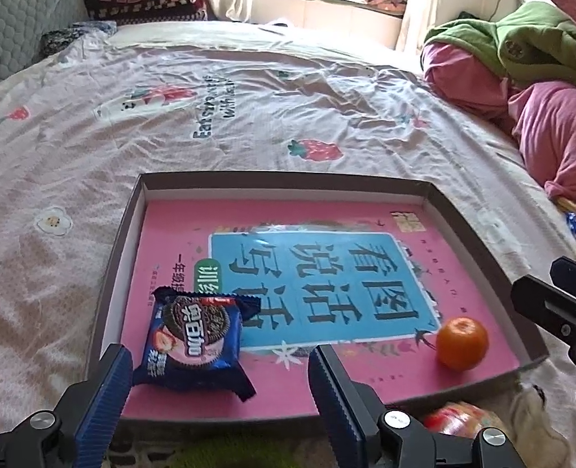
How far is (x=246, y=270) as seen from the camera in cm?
25.9

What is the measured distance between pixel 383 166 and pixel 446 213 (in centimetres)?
13.1

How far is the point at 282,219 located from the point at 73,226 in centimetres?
18.5

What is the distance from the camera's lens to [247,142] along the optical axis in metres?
0.423

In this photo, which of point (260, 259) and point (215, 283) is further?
point (260, 259)

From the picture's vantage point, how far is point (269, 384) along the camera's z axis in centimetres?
18.8

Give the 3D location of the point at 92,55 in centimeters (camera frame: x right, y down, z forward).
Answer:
(-45.4, -45.4, 67.5)

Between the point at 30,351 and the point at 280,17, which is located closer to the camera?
the point at 30,351

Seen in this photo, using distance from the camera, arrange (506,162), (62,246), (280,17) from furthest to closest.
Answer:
(280,17) → (506,162) → (62,246)

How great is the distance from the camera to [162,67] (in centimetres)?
62.9

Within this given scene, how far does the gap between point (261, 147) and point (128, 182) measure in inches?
6.61

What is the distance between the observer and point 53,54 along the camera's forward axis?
877 mm

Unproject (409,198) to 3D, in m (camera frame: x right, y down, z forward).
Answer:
(0.134, -0.040, 0.364)

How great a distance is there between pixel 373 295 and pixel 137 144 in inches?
12.19

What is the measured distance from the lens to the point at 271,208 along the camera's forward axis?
324 millimetres

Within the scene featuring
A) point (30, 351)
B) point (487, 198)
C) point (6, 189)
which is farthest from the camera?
point (487, 198)

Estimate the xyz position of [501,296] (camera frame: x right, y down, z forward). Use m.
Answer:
(0.185, 0.047, 0.254)

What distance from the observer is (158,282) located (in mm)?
235

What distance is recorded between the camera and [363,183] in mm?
348

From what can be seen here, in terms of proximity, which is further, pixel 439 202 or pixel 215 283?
pixel 439 202

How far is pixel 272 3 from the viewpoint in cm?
231.1

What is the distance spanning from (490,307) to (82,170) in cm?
41.4

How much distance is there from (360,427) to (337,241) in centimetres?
23.0
